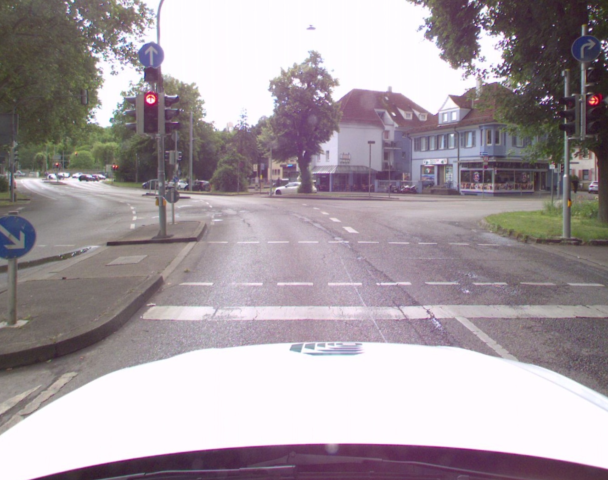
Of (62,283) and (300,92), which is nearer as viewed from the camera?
(62,283)

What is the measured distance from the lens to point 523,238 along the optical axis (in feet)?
35.9

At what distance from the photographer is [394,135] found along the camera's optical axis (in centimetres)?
5869

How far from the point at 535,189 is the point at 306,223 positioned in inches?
1494

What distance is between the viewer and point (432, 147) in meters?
50.3

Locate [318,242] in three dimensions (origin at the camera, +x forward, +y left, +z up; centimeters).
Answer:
(1025, -34, -3)

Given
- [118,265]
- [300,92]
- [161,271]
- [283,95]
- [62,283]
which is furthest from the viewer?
[283,95]

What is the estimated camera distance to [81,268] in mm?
7766

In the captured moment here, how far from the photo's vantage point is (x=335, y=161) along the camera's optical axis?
56.1 meters

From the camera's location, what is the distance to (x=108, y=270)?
7.39m

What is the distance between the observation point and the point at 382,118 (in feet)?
200

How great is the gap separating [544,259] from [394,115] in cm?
5462

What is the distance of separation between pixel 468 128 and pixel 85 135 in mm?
43746

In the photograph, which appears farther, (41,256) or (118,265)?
(41,256)

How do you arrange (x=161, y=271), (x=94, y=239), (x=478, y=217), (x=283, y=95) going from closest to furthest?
(x=161, y=271) → (x=94, y=239) → (x=478, y=217) → (x=283, y=95)

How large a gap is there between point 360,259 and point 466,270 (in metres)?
1.87

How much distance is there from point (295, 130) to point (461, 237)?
26.3 metres

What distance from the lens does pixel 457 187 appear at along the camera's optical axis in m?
46.6

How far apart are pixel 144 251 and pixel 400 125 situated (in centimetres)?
5351

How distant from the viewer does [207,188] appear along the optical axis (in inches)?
1844

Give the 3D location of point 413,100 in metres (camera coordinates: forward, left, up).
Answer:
(63.68, -16.39, 20.56)

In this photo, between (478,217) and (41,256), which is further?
(478,217)

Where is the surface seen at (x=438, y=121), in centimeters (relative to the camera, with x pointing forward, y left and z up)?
(4998, -1573, 1366)
